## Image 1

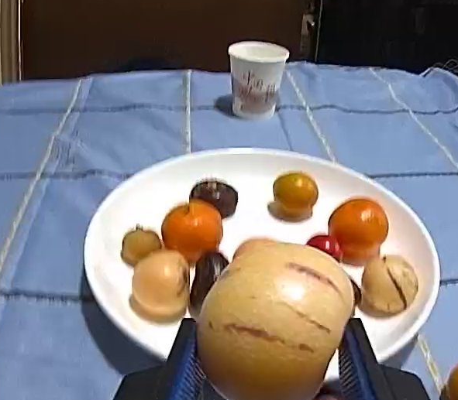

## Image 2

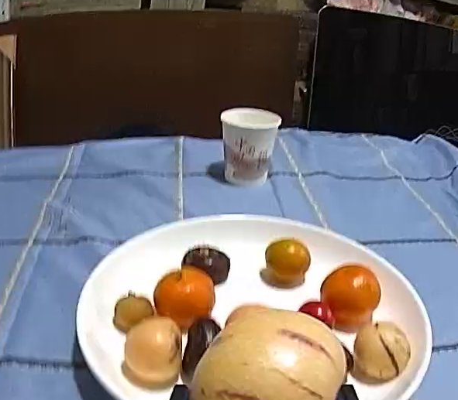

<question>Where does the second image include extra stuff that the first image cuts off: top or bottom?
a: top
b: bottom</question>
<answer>a</answer>
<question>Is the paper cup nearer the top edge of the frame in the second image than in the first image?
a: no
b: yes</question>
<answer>a</answer>
